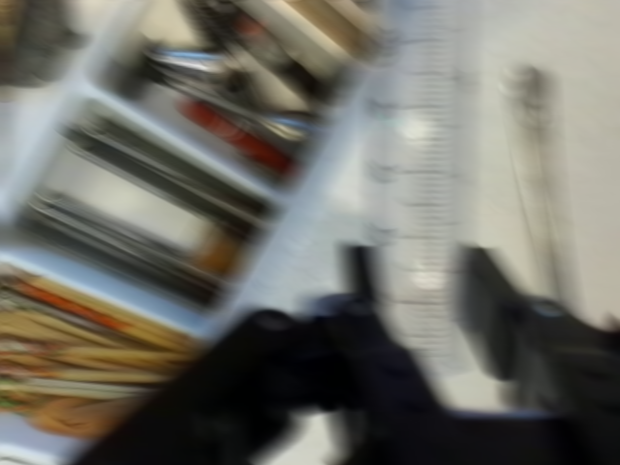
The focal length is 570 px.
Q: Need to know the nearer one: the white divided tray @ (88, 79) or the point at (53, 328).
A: The white divided tray @ (88, 79)
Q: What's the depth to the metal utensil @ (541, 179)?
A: 381 millimeters
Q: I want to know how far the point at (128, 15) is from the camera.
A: 352 millimeters
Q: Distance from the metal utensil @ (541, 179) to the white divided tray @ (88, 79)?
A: 301 millimeters
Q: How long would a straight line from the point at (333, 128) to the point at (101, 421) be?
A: 278 millimeters
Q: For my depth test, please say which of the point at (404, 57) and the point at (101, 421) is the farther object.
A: The point at (101, 421)
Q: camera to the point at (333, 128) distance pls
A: 335 millimeters
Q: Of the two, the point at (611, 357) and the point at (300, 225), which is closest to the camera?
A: The point at (611, 357)
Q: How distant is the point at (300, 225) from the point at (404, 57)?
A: 164 millimeters
